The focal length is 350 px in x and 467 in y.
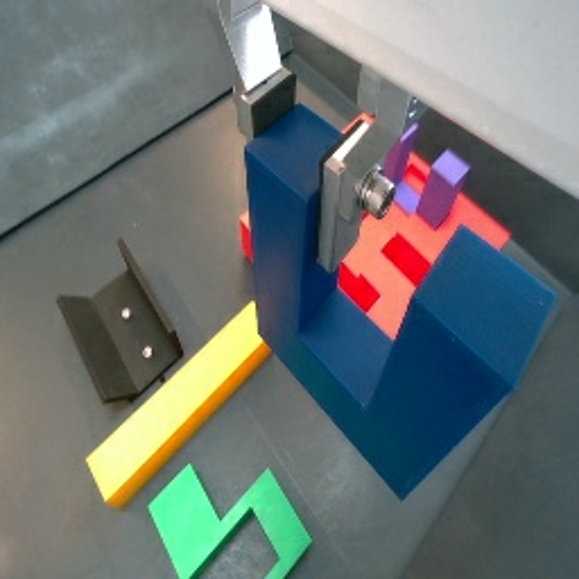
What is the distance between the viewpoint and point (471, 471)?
13.67 inches

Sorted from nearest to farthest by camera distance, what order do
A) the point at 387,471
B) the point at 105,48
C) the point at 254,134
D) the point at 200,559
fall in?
the point at 254,134
the point at 387,471
the point at 200,559
the point at 105,48

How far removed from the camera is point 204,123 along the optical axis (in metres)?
0.571

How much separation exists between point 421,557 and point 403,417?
24.0 centimetres

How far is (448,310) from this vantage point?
10.2 cm

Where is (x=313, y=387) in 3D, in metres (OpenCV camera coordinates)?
(0.017, 0.041, 0.194)

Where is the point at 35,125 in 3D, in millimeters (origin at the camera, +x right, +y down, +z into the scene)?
(-338, -167, 476)

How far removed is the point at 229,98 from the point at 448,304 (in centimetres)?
57.1

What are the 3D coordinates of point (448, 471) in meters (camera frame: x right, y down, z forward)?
(0.170, 0.140, 0.358)

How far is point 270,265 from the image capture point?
0.162 metres

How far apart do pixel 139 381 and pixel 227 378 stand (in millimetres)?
104

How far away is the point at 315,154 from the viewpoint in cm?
13.1

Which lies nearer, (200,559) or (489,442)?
(200,559)

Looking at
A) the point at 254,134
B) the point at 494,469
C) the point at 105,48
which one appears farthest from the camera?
the point at 105,48

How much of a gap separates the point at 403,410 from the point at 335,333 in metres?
0.050

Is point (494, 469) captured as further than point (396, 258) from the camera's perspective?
No

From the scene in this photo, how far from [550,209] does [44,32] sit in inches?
26.69

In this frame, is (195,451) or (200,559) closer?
(200,559)

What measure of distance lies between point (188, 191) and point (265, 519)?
1.145 ft

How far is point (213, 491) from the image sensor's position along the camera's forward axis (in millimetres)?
347

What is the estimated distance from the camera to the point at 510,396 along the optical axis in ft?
1.265

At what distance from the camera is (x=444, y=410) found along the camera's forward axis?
0.388 feet

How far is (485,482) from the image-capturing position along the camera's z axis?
0.331 metres
